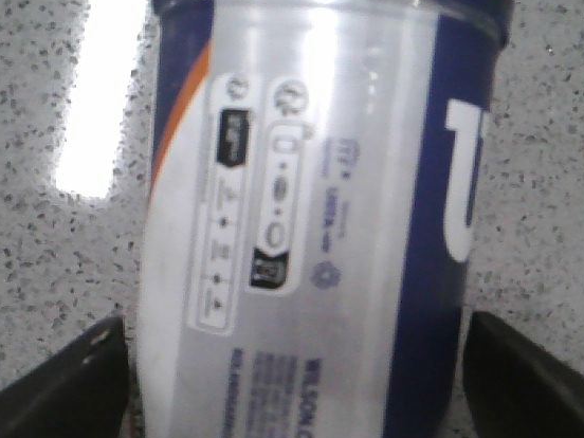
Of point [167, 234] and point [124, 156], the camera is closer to point [167, 234].
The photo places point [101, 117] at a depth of 14.9cm.
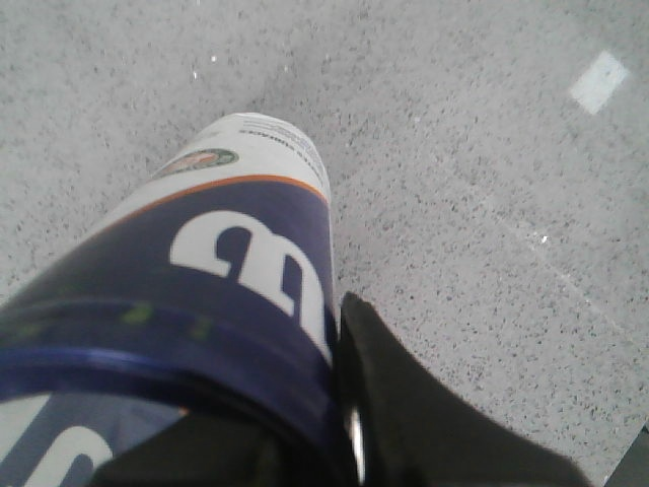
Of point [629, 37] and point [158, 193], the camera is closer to point [158, 193].
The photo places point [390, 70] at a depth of 32.5cm.
